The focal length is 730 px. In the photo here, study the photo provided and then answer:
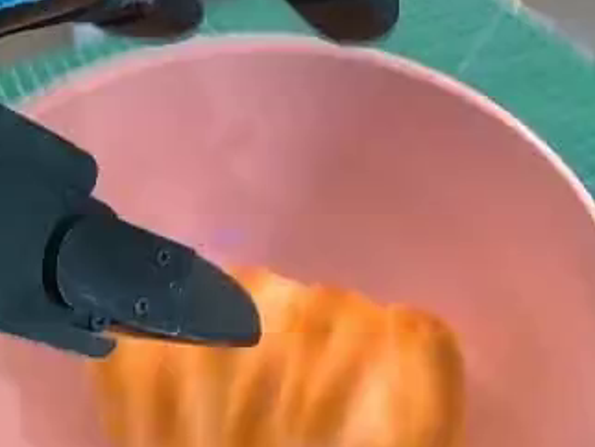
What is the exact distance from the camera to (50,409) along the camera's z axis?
0.672ft

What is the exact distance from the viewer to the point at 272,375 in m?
0.188

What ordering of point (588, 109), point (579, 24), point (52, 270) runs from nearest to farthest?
point (52, 270) → point (588, 109) → point (579, 24)

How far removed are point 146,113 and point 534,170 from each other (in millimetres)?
134

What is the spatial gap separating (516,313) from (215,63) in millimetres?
133

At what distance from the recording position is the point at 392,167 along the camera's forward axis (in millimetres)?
270

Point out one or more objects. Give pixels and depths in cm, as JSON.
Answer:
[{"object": "bowl", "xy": [566, 268], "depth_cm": 22.1}, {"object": "bread", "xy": [307, 386], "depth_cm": 18.6}]

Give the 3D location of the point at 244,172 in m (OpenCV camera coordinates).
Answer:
(-0.021, -0.020, 0.286)

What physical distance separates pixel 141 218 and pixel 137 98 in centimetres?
4.7

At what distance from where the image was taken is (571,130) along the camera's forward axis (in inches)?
14.81

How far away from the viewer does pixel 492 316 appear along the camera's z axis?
9.49 inches

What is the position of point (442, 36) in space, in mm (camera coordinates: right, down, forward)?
(85, -111, 426)

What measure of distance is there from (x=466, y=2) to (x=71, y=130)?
0.983 feet

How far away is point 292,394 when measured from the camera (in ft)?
0.611

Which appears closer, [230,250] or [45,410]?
[45,410]

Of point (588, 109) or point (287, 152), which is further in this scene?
point (588, 109)

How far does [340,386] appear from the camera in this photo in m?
0.186

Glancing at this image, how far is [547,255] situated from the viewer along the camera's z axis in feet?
0.746
